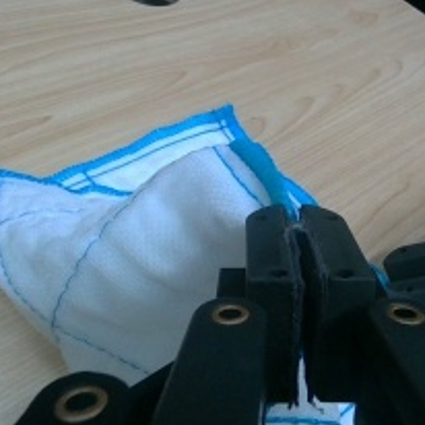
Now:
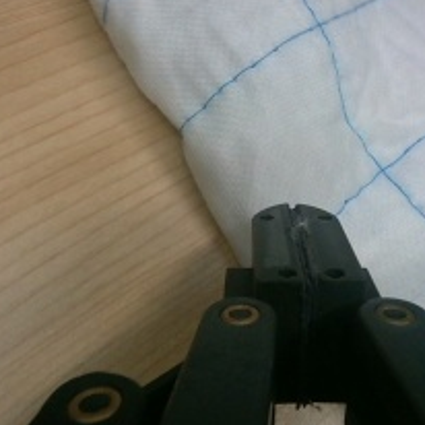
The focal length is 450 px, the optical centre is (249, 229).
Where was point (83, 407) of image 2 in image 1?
on the gripper
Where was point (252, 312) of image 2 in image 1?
on the gripper
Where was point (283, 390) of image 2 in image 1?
on the gripper
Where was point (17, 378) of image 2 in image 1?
out of view
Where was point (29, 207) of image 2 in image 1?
out of view
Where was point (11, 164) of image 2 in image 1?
out of view
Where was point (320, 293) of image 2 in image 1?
on the gripper
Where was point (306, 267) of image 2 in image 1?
on the gripper
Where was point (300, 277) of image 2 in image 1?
on the gripper
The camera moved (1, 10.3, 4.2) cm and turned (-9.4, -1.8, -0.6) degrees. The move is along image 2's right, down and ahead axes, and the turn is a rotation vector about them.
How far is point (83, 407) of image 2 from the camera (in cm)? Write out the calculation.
In image 1: it moves with the camera, so can't triangulate
Depth ~ 5.8 cm
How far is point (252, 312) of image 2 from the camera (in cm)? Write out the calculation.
In image 1: it moves with the camera, so can't triangulate
Depth ~ 7.3 cm
